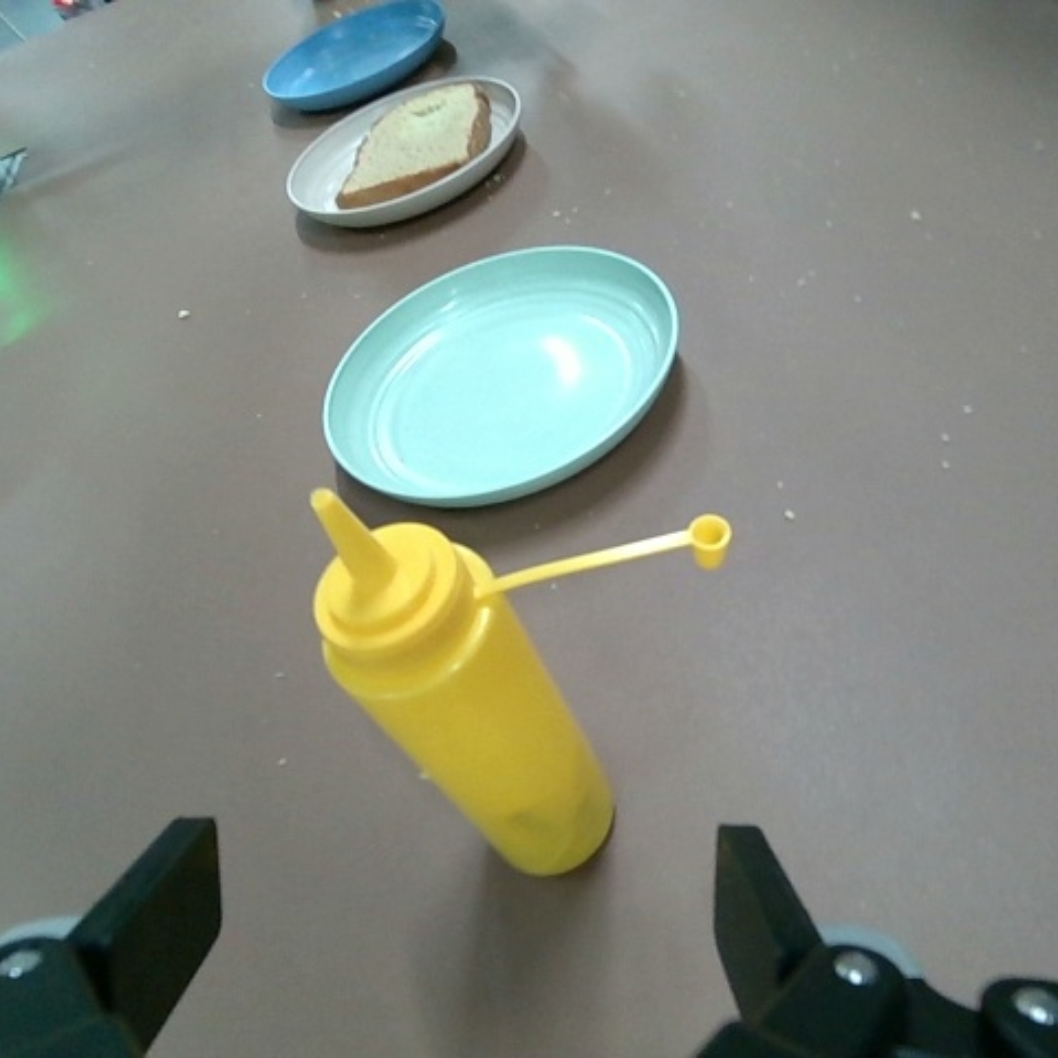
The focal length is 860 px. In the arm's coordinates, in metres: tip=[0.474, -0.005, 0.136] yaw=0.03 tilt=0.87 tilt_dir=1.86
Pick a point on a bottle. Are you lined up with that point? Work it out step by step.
Bottle: pixel (426, 649)
Going straight down, the gripper lands at: (627, 1002)
Gap right in the picture ≈ -0.015 m
Gap up in the picture ≈ 0.048 m
Picture right, in the arm's axes = (cos(yaw), sin(yaw)) = (cos(0.03), sin(0.03)) = (1.000, 0.030)
Picture up, in the arm's axes = (-sin(yaw), cos(yaw)) = (-0.030, 1.000)
Move = gap right × picture right + gap up × picture up = -0.015 × (1.000, 0.030) + 0.048 × (-0.030, 1.000) = (-0.016, 0.048) m
Goal = tip + move = (0.474, -0.005) + (-0.016, 0.048) = (0.458, 0.043) m
Length of the move = √((-0.016)² + 0.048²) = 0.051 m
Lined up (within 0.02 m)? 0.051 ≥ 0.02, so no
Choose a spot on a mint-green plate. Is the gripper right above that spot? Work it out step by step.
Mint-green plate: pixel (519, 364)
Going straight down, the gripper lands at: (627, 1002)
Gap right in the picture ≈ -0.032 m
Gap up in the picture ≈ 0.323 m
Picture right, in the arm's axes = (cos(yaw), sin(yaw)) = (cos(0.03), sin(0.03)) = (1.000, 0.030)
Picture up, in the arm's axes = (-sin(yaw), cos(yaw)) = (-0.030, 1.000)
Move = gap right × picture right + gap up × picture up = -0.032 × (1.000, 0.030) + 0.323 × (-0.030, 1.000) = (-0.042, 0.322) m
Goal = tip + move = (0.474, -0.005) + (-0.042, 0.322) = (0.432, 0.317) m
Length of the move = √((-0.042)² + 0.322²) = 0.325 m
Lined up (within 0.02 m)? 0.325 ≥ 0.02, so no
